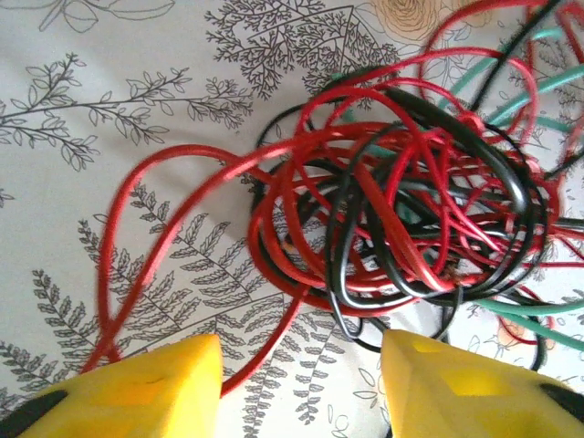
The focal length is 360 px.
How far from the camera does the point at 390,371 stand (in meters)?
0.087

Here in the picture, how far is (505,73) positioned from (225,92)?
0.470ft

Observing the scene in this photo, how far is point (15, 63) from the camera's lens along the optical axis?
0.101 metres

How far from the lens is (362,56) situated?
146 mm

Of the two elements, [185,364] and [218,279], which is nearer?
[185,364]

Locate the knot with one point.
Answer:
[401,210]

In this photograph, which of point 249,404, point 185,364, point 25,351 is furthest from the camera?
point 249,404

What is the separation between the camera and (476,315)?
161 millimetres

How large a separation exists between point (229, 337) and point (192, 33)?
104 mm

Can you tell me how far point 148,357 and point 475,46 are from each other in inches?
7.44

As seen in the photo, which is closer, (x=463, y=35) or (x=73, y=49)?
(x=73, y=49)

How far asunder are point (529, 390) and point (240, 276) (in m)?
0.086

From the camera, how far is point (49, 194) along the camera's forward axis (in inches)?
4.05

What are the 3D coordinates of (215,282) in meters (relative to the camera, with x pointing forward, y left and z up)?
(0.119, 0.027, -0.021)

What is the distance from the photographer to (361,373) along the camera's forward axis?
0.452 feet

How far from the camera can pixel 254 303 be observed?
0.406 feet

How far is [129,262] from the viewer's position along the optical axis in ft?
0.360

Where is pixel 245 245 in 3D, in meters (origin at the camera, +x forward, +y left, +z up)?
(0.123, 0.017, -0.009)
